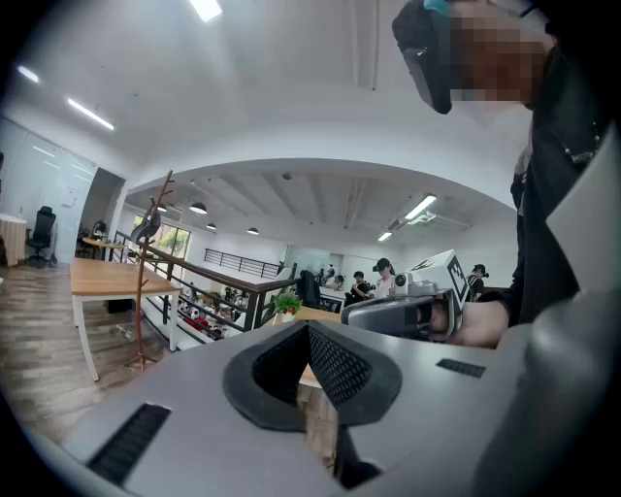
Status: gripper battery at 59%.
<question>What depth would a depth sensor at the camera report for the surface at [174, 238]? Answer in a sentence.</question>
<answer>That's 6.17 m.</answer>
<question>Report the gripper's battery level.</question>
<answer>The gripper's battery is at 59%.</answer>
<question>Judging from the image, how far is the dark railing at [224, 282] from the surface at [229, 213]? Tell me briefly.</question>
<answer>Around 7.35 m, point to point.</answer>
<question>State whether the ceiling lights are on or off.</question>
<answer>They are on.</answer>
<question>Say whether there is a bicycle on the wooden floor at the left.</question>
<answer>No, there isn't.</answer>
<question>From where the camera sits, does the surface at [200, 172] lie nearer than the dark railing at [224, 282]? Reply YES or NO.</question>
<answer>NO.</answer>
<question>From the camera, how far is the surface at [189, 153]? Tell me briefly.</question>
<answer>1.61 m, roughly.</answer>
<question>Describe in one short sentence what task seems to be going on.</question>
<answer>Someone seems to be operating hand-held gripper equipment in an office-like space.</answer>
